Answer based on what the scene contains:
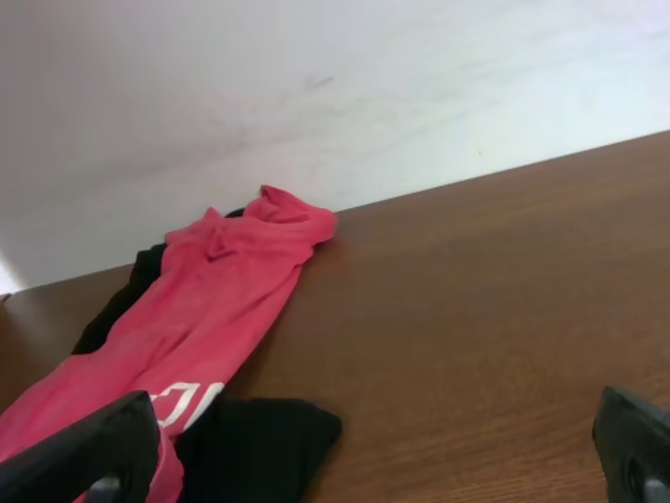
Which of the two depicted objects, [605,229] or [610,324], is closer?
[610,324]

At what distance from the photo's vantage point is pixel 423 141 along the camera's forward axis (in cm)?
58.4

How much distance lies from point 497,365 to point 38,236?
63.8 cm

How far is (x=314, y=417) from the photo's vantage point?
0.32 meters

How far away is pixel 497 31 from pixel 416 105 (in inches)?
4.95

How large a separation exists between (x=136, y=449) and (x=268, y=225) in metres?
0.48

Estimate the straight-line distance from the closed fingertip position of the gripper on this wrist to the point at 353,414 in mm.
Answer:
233

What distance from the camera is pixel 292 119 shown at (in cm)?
57.5

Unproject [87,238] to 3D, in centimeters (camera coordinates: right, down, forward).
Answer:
(-34.3, -1.8, 66.4)

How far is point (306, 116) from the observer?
574mm

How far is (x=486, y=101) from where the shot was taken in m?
0.56

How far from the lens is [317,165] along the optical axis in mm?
604

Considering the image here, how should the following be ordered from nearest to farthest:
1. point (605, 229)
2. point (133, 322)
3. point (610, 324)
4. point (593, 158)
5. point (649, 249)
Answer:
point (610, 324)
point (649, 249)
point (605, 229)
point (133, 322)
point (593, 158)

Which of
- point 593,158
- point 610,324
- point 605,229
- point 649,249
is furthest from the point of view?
point 593,158

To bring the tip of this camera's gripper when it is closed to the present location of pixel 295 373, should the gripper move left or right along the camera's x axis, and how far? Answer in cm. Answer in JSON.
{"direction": "left", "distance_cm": 4.0}

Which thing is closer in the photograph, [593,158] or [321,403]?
[321,403]

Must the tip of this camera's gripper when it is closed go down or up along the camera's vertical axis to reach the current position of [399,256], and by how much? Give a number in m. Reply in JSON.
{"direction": "up", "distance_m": 0.029}

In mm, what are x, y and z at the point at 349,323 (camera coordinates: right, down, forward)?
(14, 64, 404)

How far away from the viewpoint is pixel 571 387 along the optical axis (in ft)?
0.91

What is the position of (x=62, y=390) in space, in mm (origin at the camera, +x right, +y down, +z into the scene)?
(-209, 107, 368)

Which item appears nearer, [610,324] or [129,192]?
[610,324]

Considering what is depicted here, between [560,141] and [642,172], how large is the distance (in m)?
0.12

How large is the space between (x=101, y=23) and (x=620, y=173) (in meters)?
0.62

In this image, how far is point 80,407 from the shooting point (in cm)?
34.4

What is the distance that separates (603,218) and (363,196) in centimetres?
30.3

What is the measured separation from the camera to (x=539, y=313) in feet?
1.13

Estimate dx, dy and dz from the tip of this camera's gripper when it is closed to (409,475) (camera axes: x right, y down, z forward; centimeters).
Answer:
(3.6, 9.8, 16.7)
